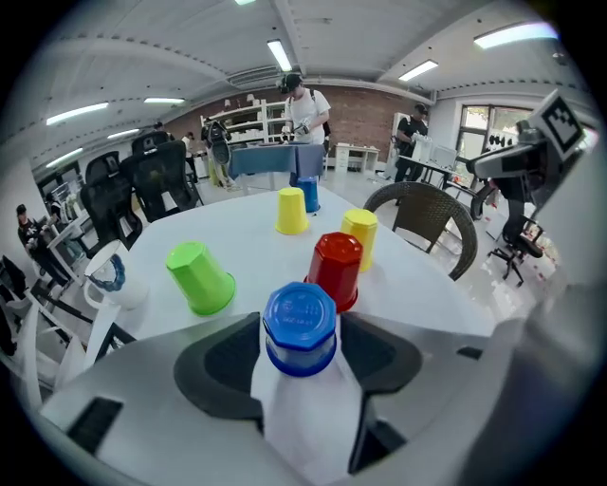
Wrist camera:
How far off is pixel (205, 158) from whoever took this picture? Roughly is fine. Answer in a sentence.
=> The distance from the camera to pixel (205, 158) comes out to 3840 millimetres.
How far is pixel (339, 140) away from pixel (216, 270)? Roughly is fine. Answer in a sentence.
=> A straight line from pixel (339, 140) to pixel (216, 270) would be 4827 millimetres long.
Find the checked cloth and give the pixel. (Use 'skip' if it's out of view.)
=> skip
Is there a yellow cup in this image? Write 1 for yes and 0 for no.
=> 1
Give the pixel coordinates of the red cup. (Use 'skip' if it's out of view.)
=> (337, 267)
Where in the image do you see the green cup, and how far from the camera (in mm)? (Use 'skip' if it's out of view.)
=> (201, 278), 131 millimetres
